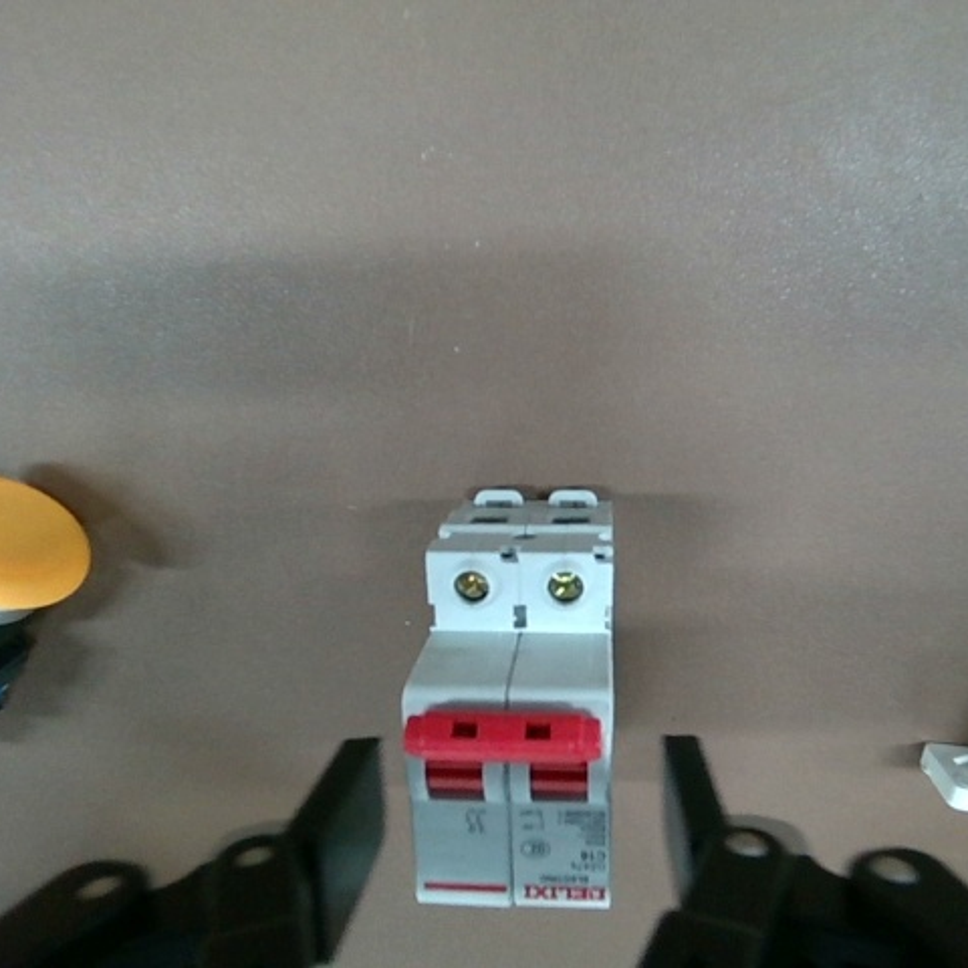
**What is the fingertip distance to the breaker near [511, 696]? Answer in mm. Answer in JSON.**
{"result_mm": 40}

